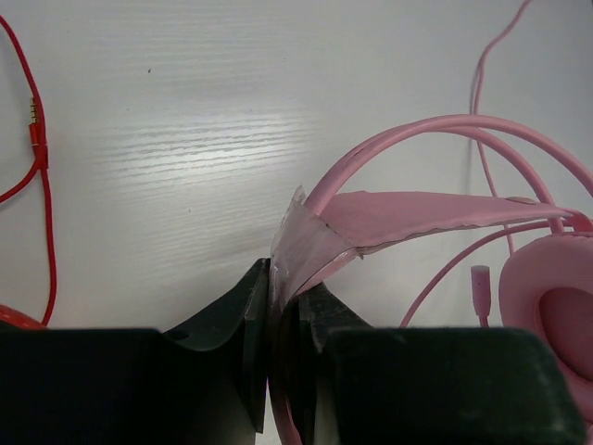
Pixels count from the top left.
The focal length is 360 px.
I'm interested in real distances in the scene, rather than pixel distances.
Estimate the distance that separates the spot at pixel (x=417, y=228) and the spot at pixel (x=384, y=168). A rough figure will do.
Answer:
About 190 mm apart.
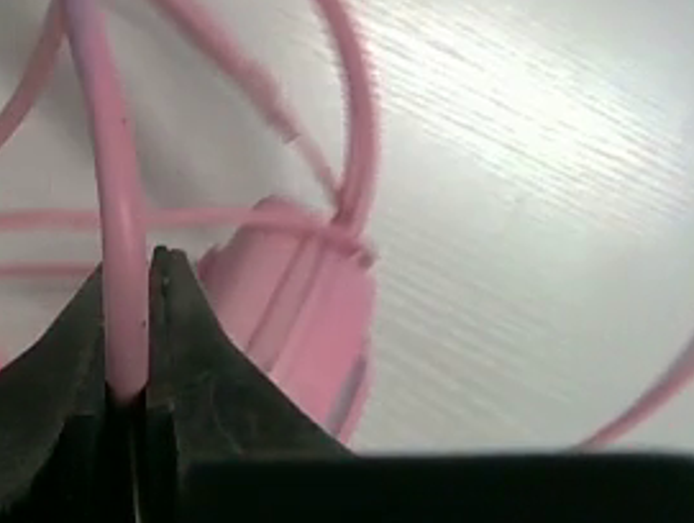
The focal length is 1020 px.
Estimate the distance that separates the spot at pixel (x=372, y=62) and the spot at pixel (x=487, y=444). A rough figure will do.
Answer:
About 152 mm apart.
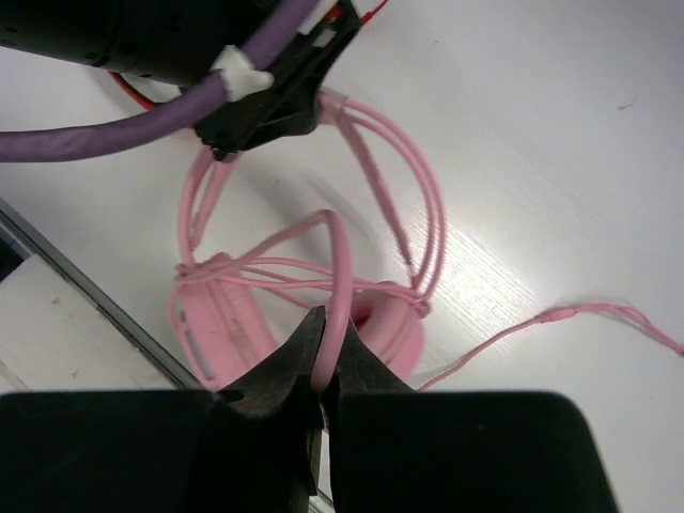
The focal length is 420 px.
Estimate the distance that separates the spot at pixel (x=253, y=216) and the spot at pixel (x=20, y=346). A rough figure will do.
Answer:
About 242 mm apart.
